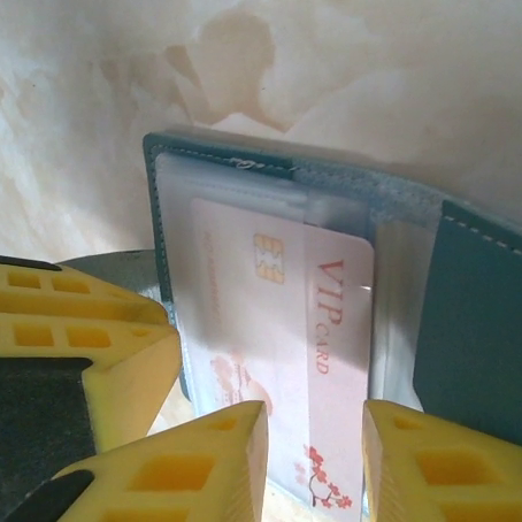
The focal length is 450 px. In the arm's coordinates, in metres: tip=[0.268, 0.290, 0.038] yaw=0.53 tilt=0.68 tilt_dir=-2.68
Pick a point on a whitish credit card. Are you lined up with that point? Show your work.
Whitish credit card: at (290, 304)
Spot straight below the gripper: (361, 379)
Gap right in the image ≈ -0.021 m
Gap up in the image ≈ 0.014 m
Image right, in the arm's axes = (cos(yaw), sin(yaw)) = (cos(0.53), sin(0.53)) = (0.863, 0.506)
Image up, in the arm's axes = (-sin(yaw), cos(yaw)) = (-0.506, 0.863)
Move = gap right × image right + gap up × image up = -0.021 × (0.863, 0.506) + 0.014 × (-0.506, 0.863) = (-0.025, 0.001) m
Target = tip + move = (0.268, 0.290) + (-0.025, 0.001) = (0.243, 0.291) m
Distance to move = √((-0.025)² + 0.001²) = 0.025 m
Lined up (within 0.02 m)? 0.025 ≥ 0.02, so no
